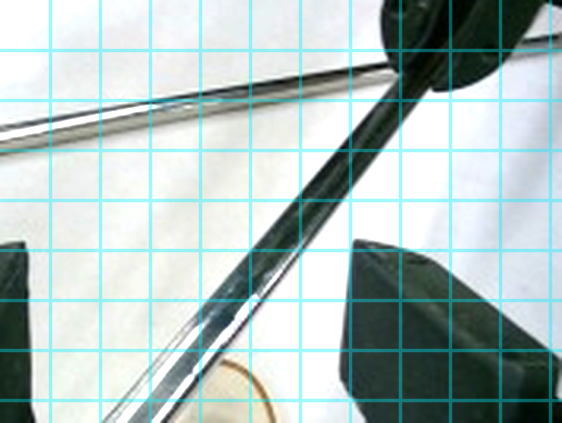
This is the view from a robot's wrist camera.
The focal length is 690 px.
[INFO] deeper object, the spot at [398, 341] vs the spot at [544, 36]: the spot at [544, 36]
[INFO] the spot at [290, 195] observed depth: 19.5 centimeters
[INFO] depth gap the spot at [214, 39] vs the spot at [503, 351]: 15.0 centimeters
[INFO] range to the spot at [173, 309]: 17.5 centimeters
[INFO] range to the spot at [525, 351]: 7.4 centimeters
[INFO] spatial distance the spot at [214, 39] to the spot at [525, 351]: 17.0 centimeters
